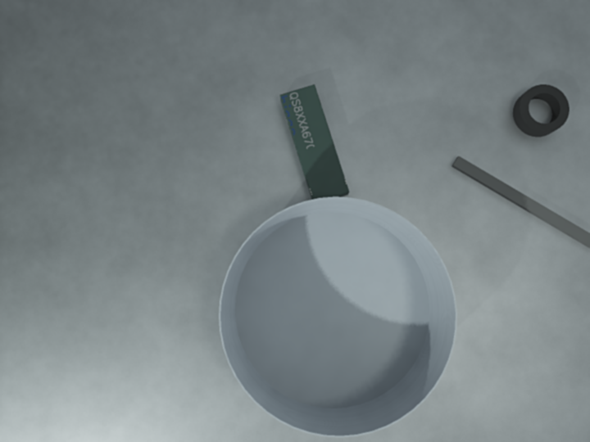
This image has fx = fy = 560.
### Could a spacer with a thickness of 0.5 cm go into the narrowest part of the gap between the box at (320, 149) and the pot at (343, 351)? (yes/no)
yes

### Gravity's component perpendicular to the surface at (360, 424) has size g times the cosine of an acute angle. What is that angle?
90 deg

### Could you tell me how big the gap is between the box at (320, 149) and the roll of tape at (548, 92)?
19.1 cm

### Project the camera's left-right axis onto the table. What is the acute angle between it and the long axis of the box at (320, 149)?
73 deg

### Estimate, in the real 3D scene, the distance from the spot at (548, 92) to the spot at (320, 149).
24.1 cm

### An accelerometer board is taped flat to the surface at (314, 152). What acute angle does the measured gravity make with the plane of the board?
90 deg

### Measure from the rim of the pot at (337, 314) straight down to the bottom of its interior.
9.5 cm

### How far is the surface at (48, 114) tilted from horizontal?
0 deg

